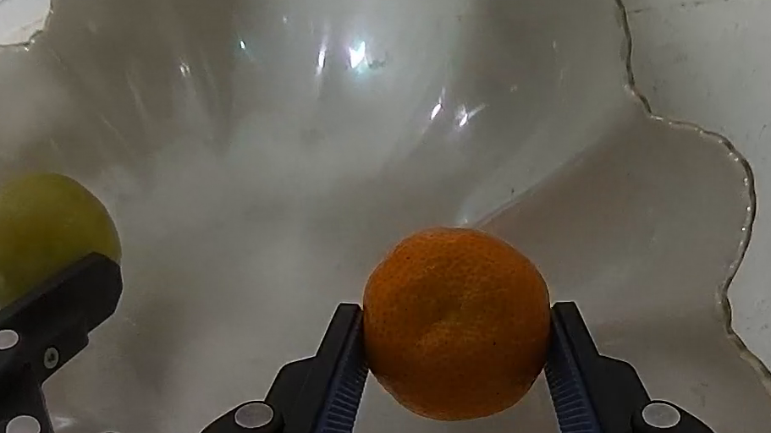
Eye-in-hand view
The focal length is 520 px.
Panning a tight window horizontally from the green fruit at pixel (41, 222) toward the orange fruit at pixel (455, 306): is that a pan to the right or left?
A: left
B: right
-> B
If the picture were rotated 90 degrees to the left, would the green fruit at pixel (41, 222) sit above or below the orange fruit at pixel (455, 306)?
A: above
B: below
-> B
